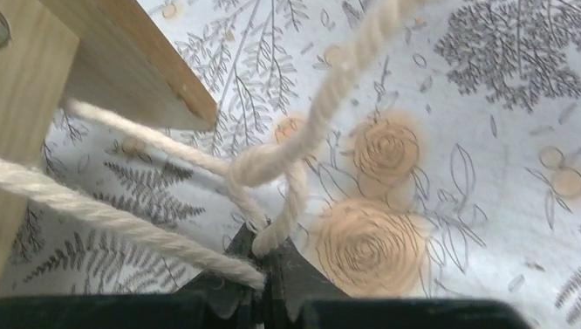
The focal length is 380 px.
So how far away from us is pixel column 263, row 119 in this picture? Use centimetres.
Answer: about 17.6 cm
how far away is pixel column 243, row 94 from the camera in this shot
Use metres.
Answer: about 0.182 m
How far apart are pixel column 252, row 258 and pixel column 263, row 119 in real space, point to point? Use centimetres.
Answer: about 8.8 cm
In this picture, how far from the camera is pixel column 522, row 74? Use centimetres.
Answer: about 16.0 cm
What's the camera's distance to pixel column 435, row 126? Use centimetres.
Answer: about 16.0 cm
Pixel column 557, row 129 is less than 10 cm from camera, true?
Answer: no
